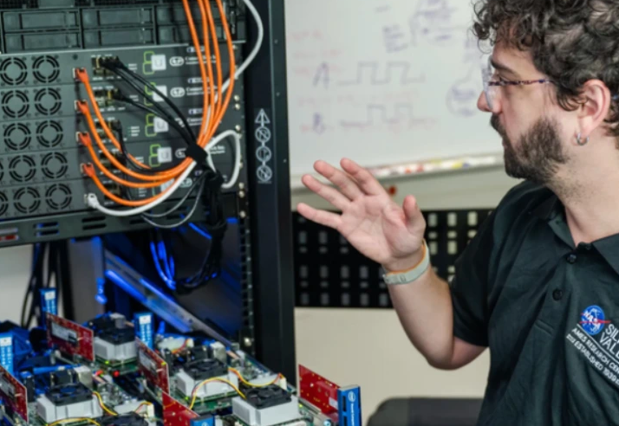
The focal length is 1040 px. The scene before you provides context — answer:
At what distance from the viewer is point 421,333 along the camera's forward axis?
173 centimetres

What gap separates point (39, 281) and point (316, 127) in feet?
3.20

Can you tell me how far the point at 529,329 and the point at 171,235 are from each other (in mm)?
738

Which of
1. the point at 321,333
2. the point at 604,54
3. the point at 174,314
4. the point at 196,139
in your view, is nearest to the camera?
the point at 604,54

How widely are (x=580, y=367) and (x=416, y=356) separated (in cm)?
198

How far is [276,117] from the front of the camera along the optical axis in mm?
1712

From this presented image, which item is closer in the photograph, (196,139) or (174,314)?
(196,139)

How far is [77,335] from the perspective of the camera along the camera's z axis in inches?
72.2

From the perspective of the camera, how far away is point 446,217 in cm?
244

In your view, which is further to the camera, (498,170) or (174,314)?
(498,170)

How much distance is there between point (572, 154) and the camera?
1429mm

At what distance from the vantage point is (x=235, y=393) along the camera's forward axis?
1614 millimetres

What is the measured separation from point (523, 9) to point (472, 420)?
125 cm

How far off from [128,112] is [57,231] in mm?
212

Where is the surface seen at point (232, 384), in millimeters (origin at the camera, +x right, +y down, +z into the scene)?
(-118, 264, 1608)

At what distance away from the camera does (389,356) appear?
333 cm

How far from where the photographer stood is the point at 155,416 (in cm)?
160

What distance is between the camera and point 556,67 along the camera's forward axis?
4.61 ft

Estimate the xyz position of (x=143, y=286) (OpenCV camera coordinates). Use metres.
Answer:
(-0.32, 0.14, 2.04)

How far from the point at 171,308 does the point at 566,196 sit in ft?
2.74

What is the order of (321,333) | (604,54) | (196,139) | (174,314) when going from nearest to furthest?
(604,54) < (196,139) < (174,314) < (321,333)

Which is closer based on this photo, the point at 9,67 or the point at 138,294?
the point at 9,67

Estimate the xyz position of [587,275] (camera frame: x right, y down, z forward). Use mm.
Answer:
(392, 88, 1447)
